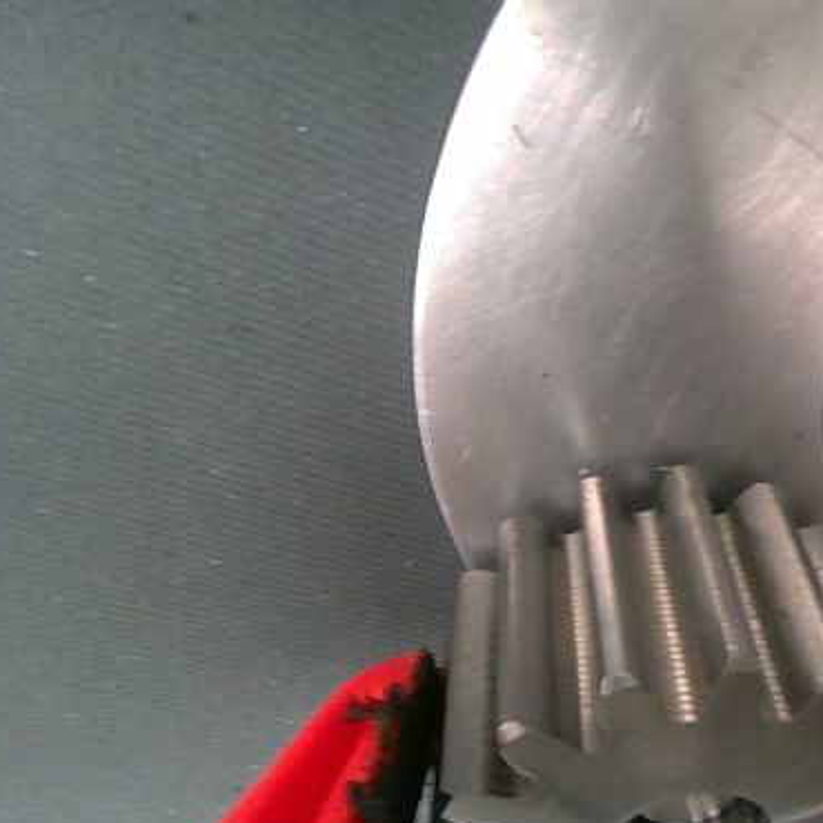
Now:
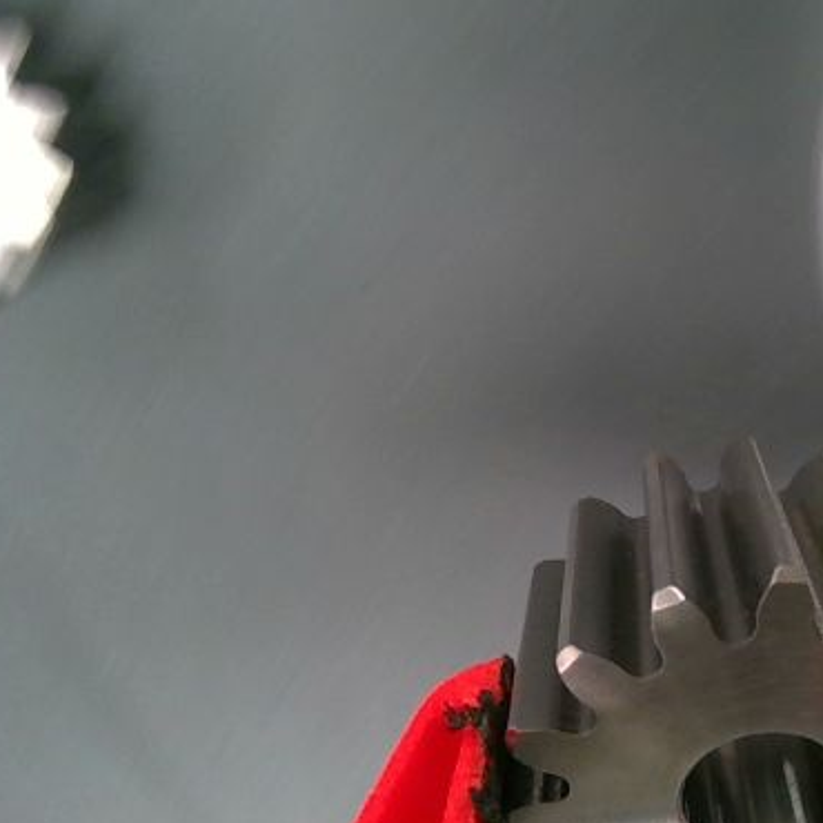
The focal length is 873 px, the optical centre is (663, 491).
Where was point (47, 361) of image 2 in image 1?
out of view
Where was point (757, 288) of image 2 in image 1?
[358, 578]
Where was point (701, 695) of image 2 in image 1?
moved
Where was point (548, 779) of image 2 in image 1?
on the gripper
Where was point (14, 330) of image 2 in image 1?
out of view
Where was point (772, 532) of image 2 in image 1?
on the gripper
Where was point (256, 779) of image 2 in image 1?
out of view
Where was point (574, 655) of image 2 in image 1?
on the gripper
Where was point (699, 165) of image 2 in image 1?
[217, 441]
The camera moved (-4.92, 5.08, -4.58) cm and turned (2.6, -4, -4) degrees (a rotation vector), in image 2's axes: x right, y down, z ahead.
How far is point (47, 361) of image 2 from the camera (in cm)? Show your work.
Same point in image 1: out of view, so can't triangulate
Depth ≈ 15.4 cm
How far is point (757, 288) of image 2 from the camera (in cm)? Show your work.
Same point in image 1: (358, 578)
Lens distortion: small
Corrected for the turn = (358, 578) rotated by (-2.6, 4, 4) degrees = (417, 597)
Shift in x = 417 - 757 = -340 px
Pixels from centre = 417 - 663 = -246 px
Depth = (focal length * move right - pixels from centre * move ahead) / shift = (873 * (-4.92) - (-246) * (-4.58)) / (-340) = (-4295.16 - 1126.68) / (-340) = -5421.84 / (-340) = 15.9 cm
